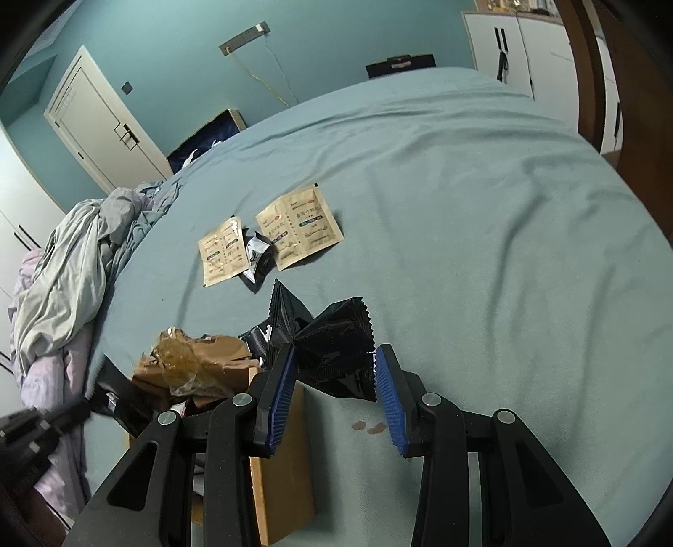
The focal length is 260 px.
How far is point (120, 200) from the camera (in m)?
0.599
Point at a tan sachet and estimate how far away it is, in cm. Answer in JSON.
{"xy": [300, 224], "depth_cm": 28.7}
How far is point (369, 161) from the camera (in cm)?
35.9
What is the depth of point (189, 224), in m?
0.488
